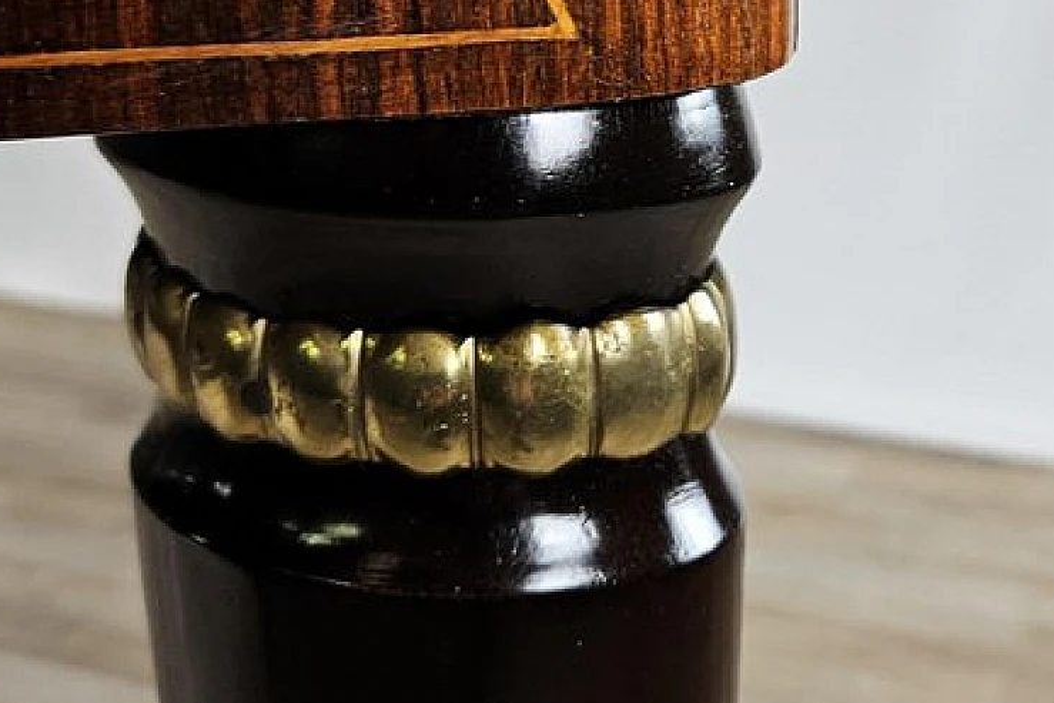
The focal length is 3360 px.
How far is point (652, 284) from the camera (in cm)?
43.8
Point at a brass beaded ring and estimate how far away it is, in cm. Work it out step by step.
Position in the image: (434, 378)
Opposite edges: (141, 364), (726, 392)
Apparent size = √((726 − 141)² + (392 − 364)²) = 586 px
True size ≈ 7.5 cm
Distance = focal length × true size ÷ apparent size = 3360 × 7.5 ÷ 586 = 43.0 cm
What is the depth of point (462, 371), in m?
0.42
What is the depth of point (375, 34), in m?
0.39
